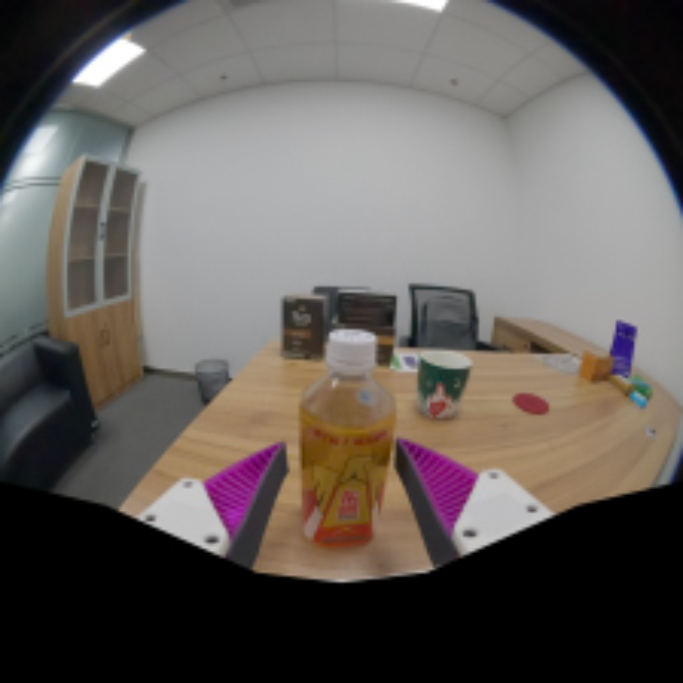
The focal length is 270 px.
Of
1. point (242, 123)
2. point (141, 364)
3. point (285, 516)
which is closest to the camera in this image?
point (285, 516)

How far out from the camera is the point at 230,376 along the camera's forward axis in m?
1.953

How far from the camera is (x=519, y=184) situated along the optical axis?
1503 mm

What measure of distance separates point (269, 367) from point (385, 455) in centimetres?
46.8

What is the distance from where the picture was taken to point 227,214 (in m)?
1.619

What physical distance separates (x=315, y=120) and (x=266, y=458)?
2097 millimetres

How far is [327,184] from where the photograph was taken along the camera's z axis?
1.574 metres

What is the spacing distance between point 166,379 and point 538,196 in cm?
337.6

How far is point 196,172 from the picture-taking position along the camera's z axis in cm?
149.9

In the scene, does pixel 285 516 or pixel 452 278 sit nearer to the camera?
pixel 285 516

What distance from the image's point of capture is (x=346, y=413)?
0.146 meters

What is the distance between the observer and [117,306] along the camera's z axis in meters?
1.482

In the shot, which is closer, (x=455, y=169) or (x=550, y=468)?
(x=550, y=468)

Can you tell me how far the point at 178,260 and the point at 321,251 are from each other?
1128 mm

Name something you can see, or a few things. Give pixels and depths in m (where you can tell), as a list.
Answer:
- bottle (349, 446): 0.147 m
- bench (565, 428)
- cup (443, 385): 0.375 m

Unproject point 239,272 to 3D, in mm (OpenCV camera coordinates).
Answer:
(-734, -474, 1744)

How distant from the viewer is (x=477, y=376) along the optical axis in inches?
22.96

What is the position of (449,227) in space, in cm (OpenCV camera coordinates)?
(74.8, -79.2, 164.6)
